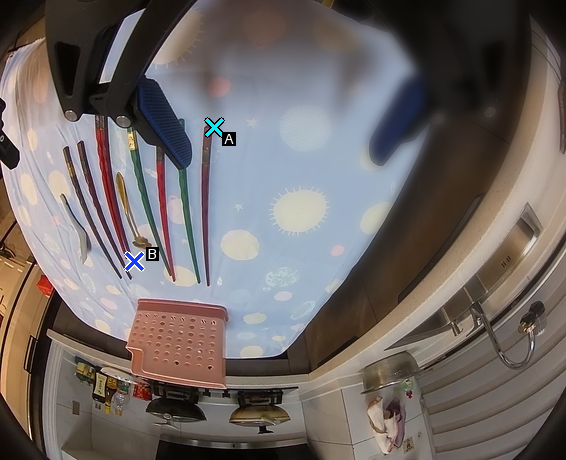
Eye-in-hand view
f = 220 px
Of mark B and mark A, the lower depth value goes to mark A.
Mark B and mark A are 24.0 cm apart.
